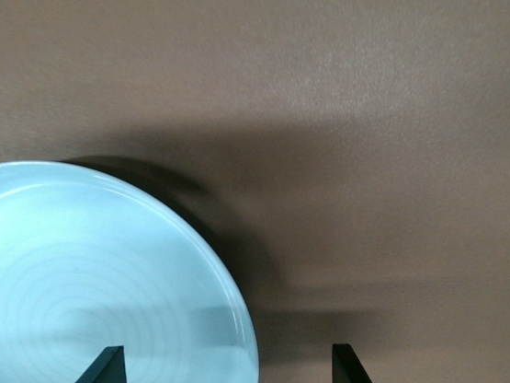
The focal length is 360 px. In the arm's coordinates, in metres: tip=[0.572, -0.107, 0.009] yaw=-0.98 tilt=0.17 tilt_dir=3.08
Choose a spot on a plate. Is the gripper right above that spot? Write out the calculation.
Plate: at (75, 304)
Where the gripper would land: (231, 342)
Error right in the image ≈ -0.080 m
Error up in the image ≈ 0.015 m
Image right, in the arm's axes = (cos(yaw), sin(yaw)) = (cos(-0.98), sin(-0.98)) = (0.557, -0.830)
Image up, in the arm's axes = (-sin(yaw), cos(yaw)) = (0.830, 0.557)
Move = error right · image right + error up · image up = -0.080 · (0.557, -0.830) + 0.015 · (0.830, 0.557) = (-0.032, 0.075) m
Goal = tip + move = (0.572, -0.107) + (-0.032, 0.075) = (0.540, -0.032) m
Distance to move = √((-0.032)² + 0.075²) = 0.082 m
Lined up (within 0.02 m)? 0.082 ≥ 0.02, so no
